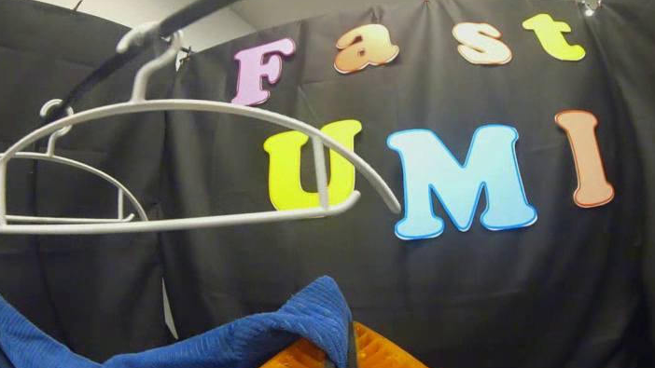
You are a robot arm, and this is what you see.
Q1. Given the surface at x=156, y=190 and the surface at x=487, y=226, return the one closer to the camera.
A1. Going with the surface at x=487, y=226.

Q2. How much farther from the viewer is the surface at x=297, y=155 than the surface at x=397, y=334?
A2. 26.3 centimetres farther.

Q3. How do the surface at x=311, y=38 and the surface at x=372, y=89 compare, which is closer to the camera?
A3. I'd say the surface at x=372, y=89.

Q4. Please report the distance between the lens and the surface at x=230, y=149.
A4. 99.6 centimetres from the camera.

